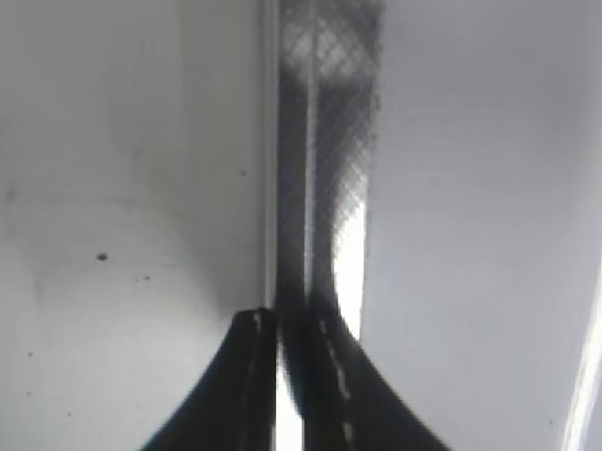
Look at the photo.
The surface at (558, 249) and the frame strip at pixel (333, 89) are 6 cm apart.
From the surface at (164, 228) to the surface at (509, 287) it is 7 cm.
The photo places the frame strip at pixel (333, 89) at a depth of 11 cm.
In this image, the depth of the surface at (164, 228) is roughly 12 cm.
